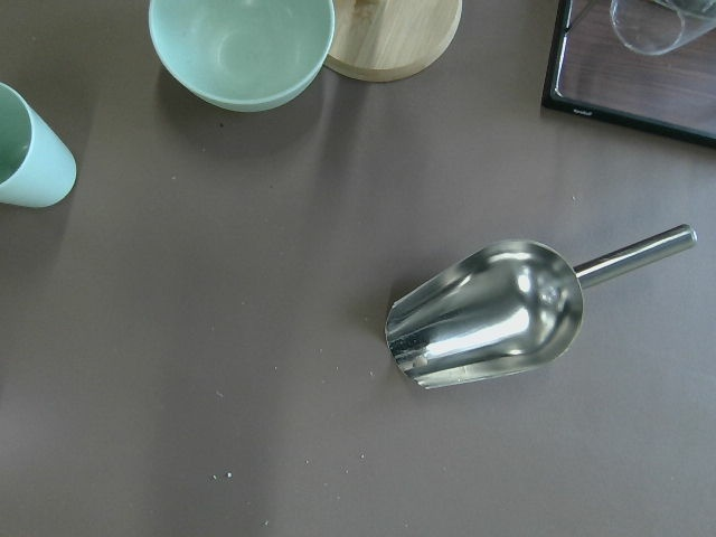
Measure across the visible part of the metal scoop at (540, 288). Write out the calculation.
Physical size ~ 8.5 cm
Edge pixels: (514, 240), (570, 341)
Apparent size = sqrt((570 - 514)**2 + (341 - 240)**2) = 115 px
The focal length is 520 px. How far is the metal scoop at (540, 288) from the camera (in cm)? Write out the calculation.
Distance = focal length * physical size / apparent size = 520 * 8.5 / 115 = 38.4 cm
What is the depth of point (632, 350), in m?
0.425
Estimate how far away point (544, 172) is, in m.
0.438
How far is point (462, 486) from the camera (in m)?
0.402
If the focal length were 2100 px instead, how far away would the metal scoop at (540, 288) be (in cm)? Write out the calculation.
Distance = focal length * physical size / apparent size = 2100 * 8.5 / 115 = 155.2 cm
